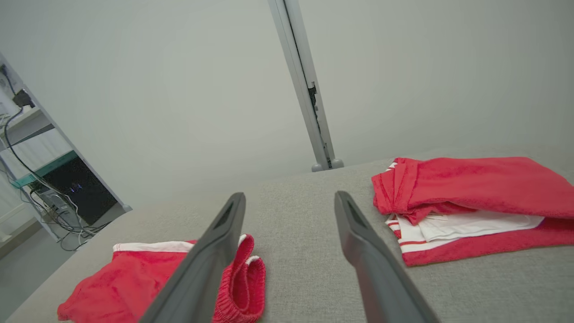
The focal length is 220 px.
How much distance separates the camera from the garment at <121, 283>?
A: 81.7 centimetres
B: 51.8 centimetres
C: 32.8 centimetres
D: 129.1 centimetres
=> C
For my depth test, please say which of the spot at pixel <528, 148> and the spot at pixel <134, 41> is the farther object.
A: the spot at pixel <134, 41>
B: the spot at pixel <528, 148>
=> A
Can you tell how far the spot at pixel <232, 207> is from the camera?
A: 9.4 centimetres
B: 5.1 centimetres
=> A
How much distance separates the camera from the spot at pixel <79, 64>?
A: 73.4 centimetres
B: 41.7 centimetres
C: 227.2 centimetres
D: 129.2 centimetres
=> A
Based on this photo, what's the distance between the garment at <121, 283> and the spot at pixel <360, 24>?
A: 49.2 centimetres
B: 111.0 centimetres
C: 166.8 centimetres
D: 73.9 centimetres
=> D
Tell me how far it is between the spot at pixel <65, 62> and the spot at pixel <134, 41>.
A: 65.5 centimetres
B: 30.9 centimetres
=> B
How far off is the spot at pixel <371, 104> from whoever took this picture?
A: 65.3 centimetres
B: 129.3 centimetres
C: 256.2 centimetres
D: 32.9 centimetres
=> A
